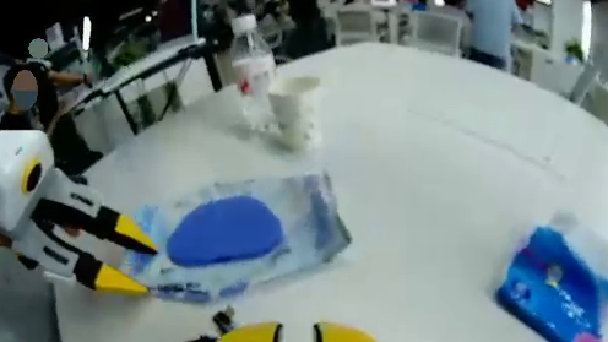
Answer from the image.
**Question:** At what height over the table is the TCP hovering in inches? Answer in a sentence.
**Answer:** I'd estimate 1.9 inches.

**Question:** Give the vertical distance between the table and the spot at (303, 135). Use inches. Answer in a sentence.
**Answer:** It's 0.9 inches up.

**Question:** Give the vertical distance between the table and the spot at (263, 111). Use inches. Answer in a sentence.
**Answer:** Its height is 1.4 inches.

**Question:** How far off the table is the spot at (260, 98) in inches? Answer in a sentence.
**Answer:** It's 2.2 inches up.

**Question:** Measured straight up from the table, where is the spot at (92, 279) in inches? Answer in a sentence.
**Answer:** It's 2.1 inches up.

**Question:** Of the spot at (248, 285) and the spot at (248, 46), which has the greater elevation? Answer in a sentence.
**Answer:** It's the spot at (248, 46).

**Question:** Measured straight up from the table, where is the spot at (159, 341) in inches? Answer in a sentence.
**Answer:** Its height is 0.0 inches.

